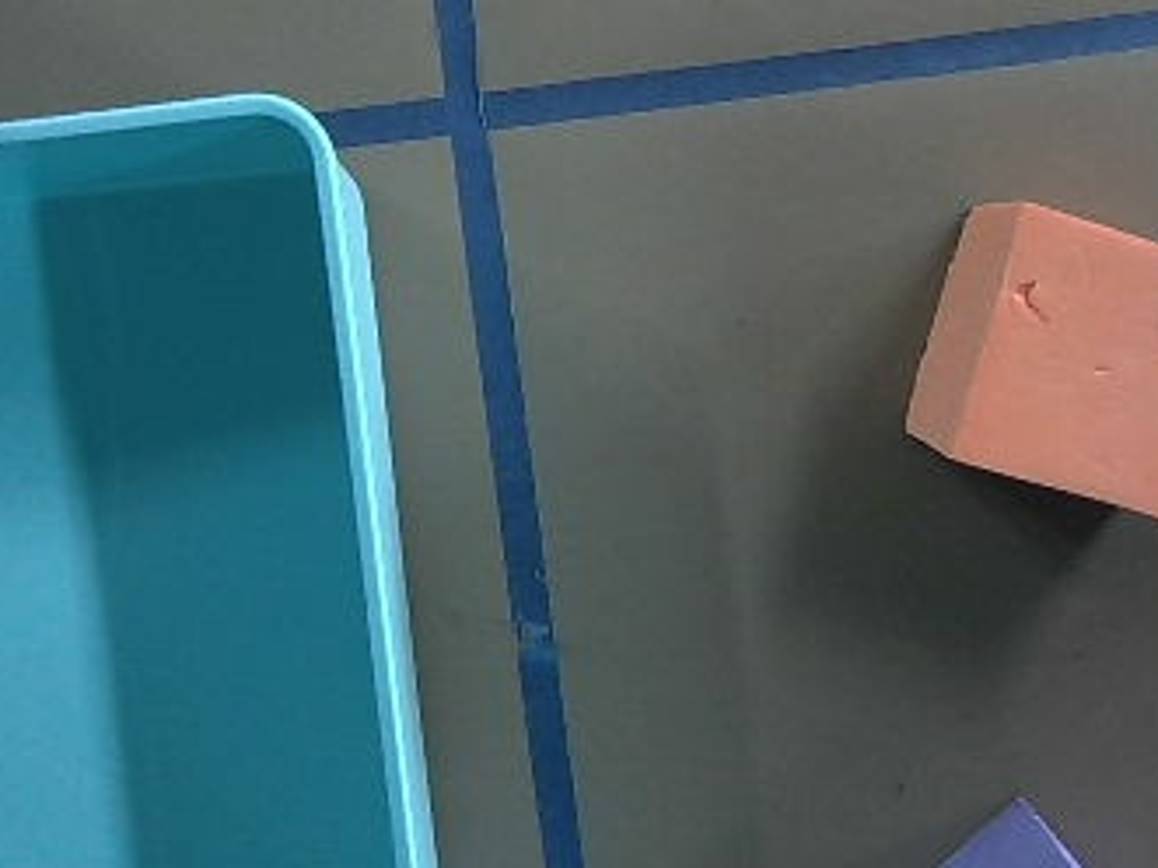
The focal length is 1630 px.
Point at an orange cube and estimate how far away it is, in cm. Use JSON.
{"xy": [1089, 369], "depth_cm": 36.6}
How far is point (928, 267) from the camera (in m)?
0.42
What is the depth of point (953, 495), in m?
0.42
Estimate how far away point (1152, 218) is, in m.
0.43
